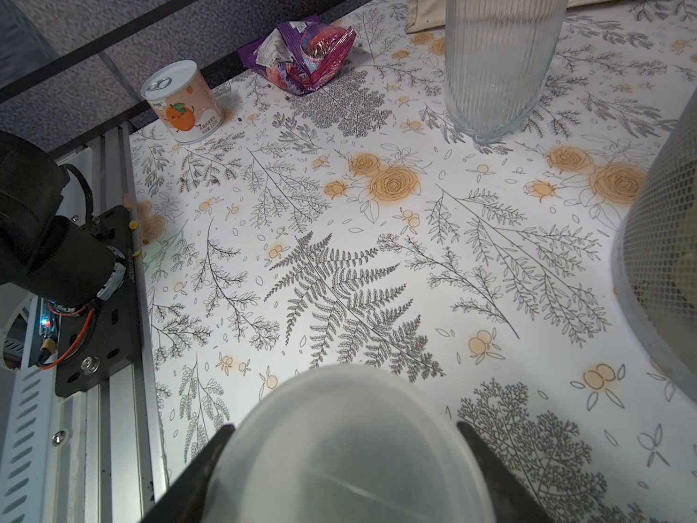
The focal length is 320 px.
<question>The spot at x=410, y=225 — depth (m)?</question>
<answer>0.27</answer>
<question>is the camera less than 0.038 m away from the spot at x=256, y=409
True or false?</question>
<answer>False.</answer>
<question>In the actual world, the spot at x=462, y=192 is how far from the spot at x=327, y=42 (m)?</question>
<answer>0.27</answer>
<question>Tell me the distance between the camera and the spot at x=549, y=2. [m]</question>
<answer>0.21</answer>
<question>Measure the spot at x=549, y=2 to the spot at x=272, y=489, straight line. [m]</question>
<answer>0.29</answer>
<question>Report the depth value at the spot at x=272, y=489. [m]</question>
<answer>0.07</answer>
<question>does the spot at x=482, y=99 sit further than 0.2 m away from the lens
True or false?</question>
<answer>True.</answer>
